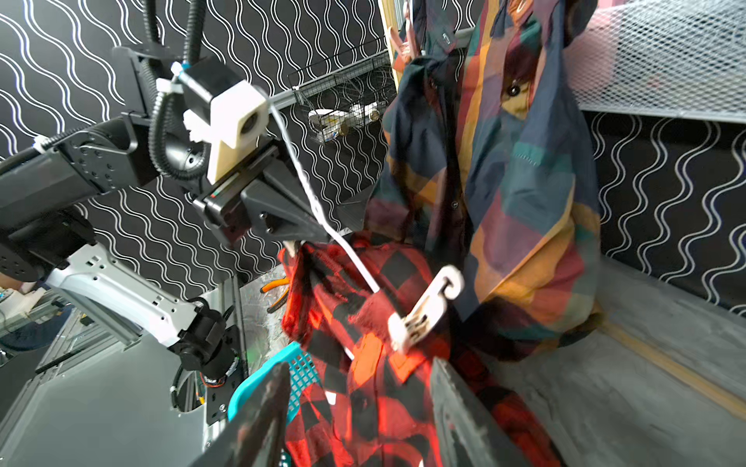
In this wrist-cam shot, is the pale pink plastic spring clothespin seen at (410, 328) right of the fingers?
yes
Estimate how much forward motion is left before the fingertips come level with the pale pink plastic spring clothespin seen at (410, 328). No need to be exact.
approximately 3 in
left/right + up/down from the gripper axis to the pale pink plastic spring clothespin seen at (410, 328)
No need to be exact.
1 in to the right, 2 in down
